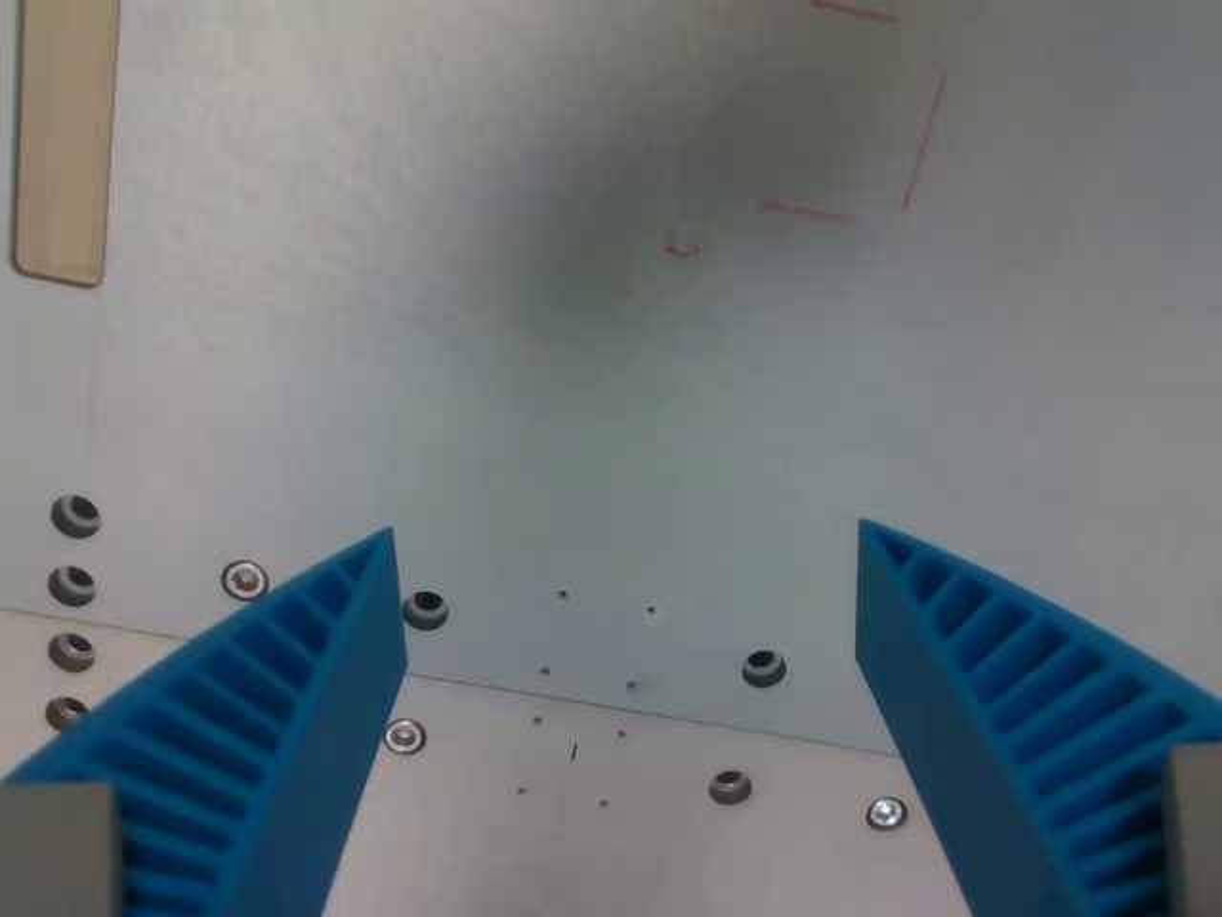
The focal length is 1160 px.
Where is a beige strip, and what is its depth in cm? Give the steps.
Position in the image: (63, 134)
Edge pixels: (13, 140), (111, 144)
Apparent span = √((111 − 13)² + (144 − 140)²) = 98 px
Physical span ≈ 3.4 cm
Depth = focal length × physical span ÷ apparent span = 1160 × 3.4 ÷ 98 = 40.2 cm
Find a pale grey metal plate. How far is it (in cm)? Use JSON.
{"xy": [573, 287], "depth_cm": 43.9}
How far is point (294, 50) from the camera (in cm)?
39.9
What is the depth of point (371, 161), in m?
0.416
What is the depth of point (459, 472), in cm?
47.4
